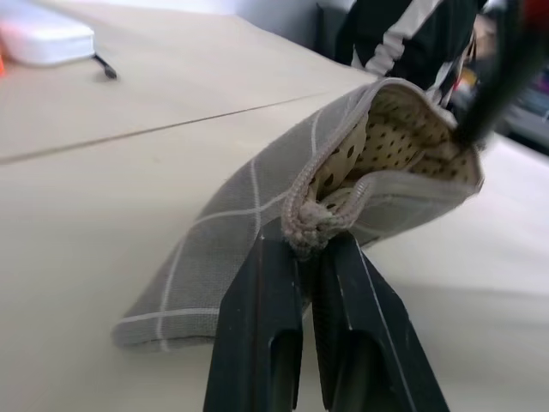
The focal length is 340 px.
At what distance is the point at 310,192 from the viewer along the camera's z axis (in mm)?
80

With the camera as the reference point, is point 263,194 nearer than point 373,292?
No

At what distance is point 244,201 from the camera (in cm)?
12.9

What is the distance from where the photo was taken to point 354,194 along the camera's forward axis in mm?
86

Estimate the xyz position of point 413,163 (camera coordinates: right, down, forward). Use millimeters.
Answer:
(64, -20, 154)

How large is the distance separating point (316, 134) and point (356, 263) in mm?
66

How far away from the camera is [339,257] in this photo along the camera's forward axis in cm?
6.9

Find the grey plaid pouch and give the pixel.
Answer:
[225,242]

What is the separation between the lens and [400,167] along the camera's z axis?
15.3 centimetres

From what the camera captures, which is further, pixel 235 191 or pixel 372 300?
pixel 235 191

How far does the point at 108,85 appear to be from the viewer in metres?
0.35

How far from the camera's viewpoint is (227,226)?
124 millimetres

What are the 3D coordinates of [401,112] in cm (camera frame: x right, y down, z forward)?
(5.3, -3.9, 13.8)

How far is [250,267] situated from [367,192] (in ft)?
0.13

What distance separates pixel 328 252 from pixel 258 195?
6.1 centimetres

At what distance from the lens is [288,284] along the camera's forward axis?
64mm
